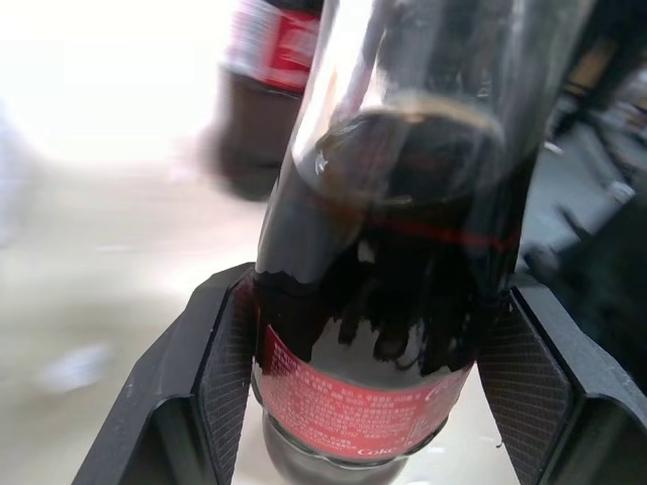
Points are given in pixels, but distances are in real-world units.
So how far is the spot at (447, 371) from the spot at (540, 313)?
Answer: Roughly 0.019 m
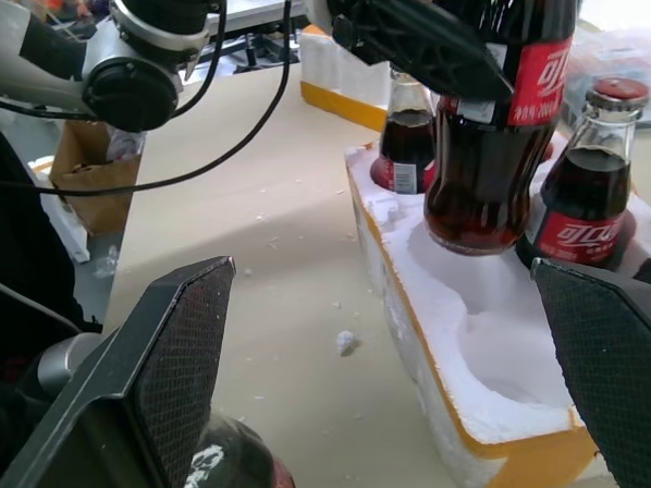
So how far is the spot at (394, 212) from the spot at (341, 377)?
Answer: Roughly 0.125 m
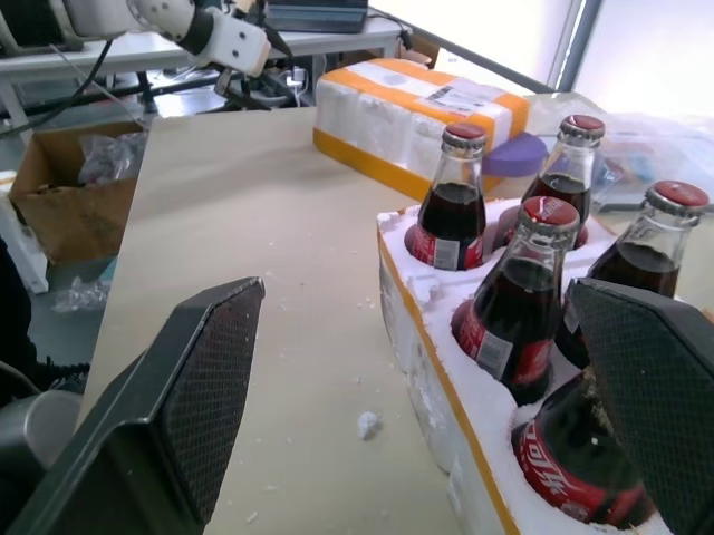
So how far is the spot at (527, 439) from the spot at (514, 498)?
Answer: Roughly 0.029 m
